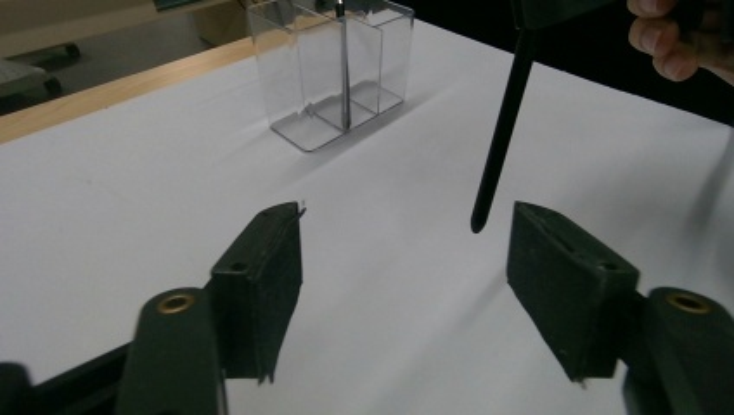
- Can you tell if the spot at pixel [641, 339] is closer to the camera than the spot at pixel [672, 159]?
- yes
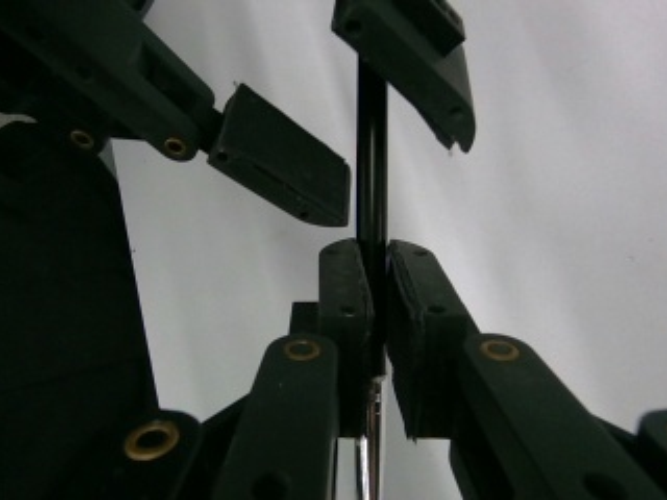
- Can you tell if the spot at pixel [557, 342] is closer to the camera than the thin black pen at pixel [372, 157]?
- no
